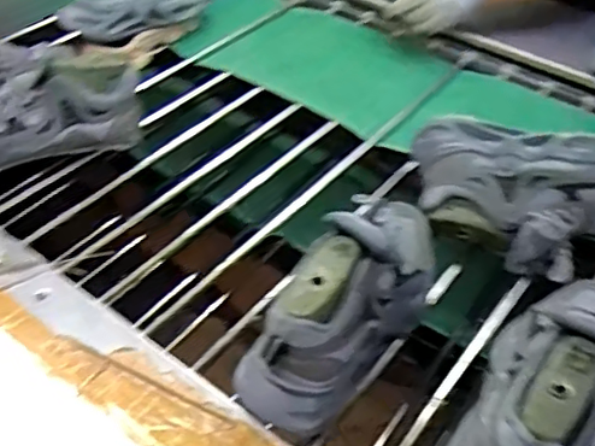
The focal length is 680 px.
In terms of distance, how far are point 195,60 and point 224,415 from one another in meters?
0.641

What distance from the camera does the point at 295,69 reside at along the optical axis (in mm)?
1154

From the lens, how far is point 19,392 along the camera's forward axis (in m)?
0.629

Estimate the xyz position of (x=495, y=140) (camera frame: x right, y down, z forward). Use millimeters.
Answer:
(250, -105, 877)

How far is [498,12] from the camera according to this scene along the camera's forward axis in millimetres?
1185

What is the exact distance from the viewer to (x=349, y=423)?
52.76 inches

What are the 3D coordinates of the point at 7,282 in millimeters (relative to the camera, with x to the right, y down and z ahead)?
(-310, 64, 713)

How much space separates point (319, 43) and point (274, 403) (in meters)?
0.755

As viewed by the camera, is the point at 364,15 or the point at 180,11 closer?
the point at 180,11

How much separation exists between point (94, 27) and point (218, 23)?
0.841 ft

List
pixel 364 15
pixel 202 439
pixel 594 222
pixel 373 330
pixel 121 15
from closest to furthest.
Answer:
pixel 202 439, pixel 373 330, pixel 594 222, pixel 121 15, pixel 364 15

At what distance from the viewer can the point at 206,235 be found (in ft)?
4.262

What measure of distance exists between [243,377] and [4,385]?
0.740ft

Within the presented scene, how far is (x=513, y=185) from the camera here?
865 mm

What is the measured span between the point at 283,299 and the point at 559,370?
239 mm

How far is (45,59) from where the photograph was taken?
827 millimetres

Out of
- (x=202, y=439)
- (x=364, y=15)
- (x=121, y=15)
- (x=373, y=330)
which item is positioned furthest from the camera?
(x=364, y=15)

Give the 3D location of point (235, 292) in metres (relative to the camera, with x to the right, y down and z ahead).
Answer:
(-0.109, 0.121, 1.192)

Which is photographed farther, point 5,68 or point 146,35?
point 146,35

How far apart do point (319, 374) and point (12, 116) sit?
0.506m

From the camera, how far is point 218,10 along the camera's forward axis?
46.37 inches

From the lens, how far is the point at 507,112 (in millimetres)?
1134

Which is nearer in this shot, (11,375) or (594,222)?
(11,375)
